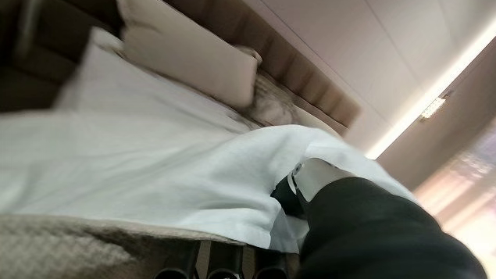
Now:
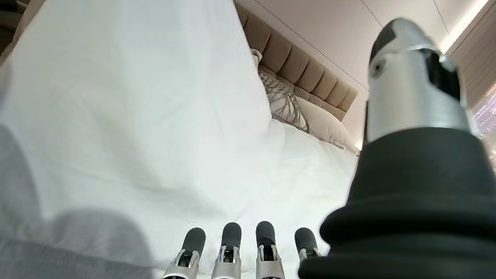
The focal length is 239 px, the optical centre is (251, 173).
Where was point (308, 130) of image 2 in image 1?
hidden
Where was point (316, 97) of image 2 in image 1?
[318, 109]
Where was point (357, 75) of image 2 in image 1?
[364, 91]
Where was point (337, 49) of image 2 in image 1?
[345, 62]
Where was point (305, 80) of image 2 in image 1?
[308, 91]
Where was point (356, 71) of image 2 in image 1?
[363, 87]
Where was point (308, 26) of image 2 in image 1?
[314, 33]
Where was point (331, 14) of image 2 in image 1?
[340, 23]
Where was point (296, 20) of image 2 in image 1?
[302, 26]
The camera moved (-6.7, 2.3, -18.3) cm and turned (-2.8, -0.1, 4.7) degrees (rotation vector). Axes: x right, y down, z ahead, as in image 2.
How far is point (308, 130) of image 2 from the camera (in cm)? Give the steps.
In image 1: hidden, so can't triangulate
Estimated depth ≈ 155.5 cm
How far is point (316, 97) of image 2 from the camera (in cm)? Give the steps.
In image 1: (318, 109)
Lens distortion: small
With the camera's turn undone = (318, 109) rotated by (2.8, 0.1, -4.7) degrees = (313, 91)
Disparity in y = 91 − 97 = -6 px, too small to triangulate
Estimated depth ≈ 198.7 cm
